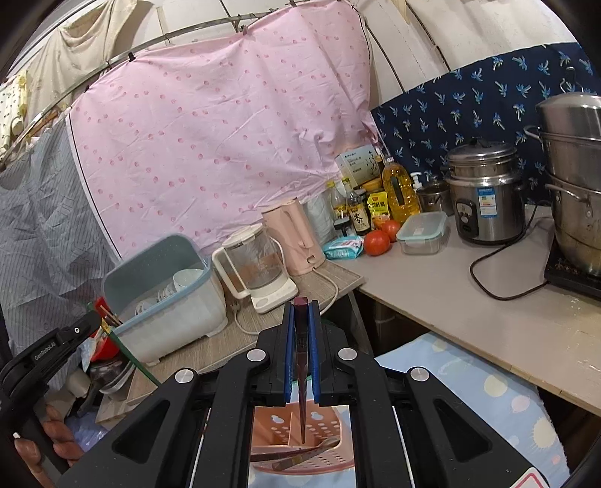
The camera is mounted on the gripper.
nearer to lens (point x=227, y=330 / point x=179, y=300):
point x=179, y=300
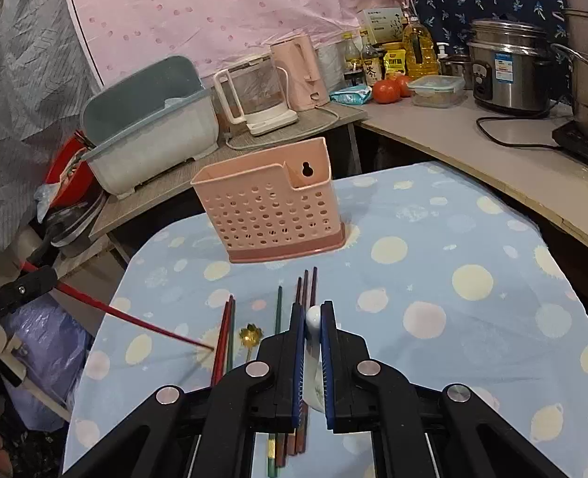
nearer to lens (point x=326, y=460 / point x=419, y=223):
point x=326, y=460
